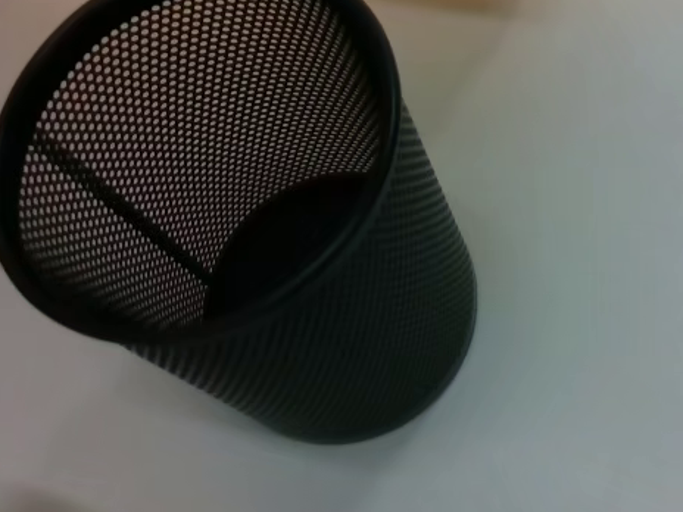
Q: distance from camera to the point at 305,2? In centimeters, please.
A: About 19 cm.
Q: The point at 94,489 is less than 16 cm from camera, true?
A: no
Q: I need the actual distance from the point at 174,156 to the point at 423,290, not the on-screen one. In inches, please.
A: They're about 3 in apart.
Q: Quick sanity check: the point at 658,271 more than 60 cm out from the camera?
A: no
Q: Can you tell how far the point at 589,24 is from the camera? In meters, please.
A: Maybe 0.27 m.
